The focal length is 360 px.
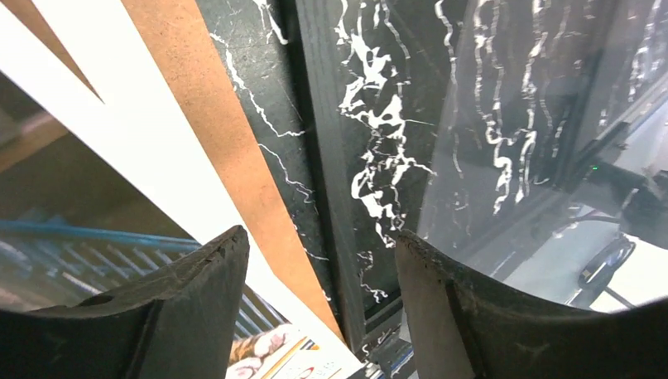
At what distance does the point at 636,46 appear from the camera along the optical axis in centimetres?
41.9

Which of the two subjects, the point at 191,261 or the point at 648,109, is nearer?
the point at 191,261

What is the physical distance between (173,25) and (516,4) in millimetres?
243

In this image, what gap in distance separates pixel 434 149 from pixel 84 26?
232 mm

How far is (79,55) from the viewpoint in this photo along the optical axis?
12.8 centimetres

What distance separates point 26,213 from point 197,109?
80 millimetres

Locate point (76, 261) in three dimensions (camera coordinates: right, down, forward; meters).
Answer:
(-0.117, 0.033, 0.159)

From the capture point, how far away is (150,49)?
0.461 ft

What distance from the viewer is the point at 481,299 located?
7.5 centimetres

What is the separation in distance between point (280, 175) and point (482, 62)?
17.9 centimetres

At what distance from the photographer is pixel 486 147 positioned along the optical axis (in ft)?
1.070

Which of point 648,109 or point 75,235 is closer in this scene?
point 75,235

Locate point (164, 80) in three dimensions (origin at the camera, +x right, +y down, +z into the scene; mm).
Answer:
(-71, -46, 148)

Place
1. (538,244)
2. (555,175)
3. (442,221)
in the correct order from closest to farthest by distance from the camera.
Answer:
(442,221) < (555,175) < (538,244)

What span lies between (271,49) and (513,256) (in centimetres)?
45.8

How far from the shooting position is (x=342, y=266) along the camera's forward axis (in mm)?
263

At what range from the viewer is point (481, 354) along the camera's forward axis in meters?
0.067

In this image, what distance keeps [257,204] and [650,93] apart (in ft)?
2.010

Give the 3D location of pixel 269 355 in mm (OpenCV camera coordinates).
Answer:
(-50, 127, 272)

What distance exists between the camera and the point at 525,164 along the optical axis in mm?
388

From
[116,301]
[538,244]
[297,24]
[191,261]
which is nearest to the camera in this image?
[116,301]

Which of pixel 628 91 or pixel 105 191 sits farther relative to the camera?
pixel 628 91

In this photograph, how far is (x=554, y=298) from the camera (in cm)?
75.5
